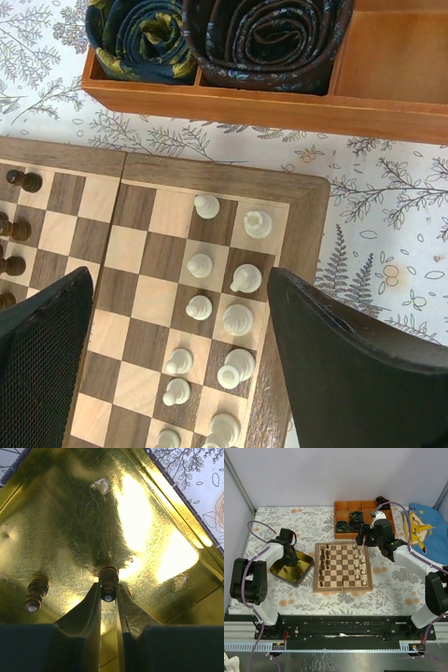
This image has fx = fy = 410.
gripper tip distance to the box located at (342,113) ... 158 millimetres
